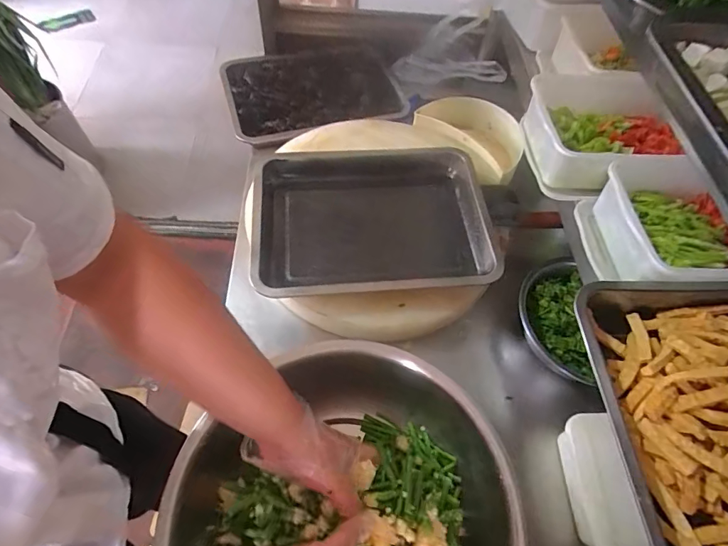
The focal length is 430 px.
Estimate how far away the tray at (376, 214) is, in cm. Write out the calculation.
Opposite edges: (251, 237), (494, 227)
Physical size: about 42.4 cm
Size in pixels = sqrt((494 - 251)^2 + (237 - 227)^2) = 243 px
Depth = focal length * physical size / size in pixels = 430 * 42.4 / 243 = 75.0 cm
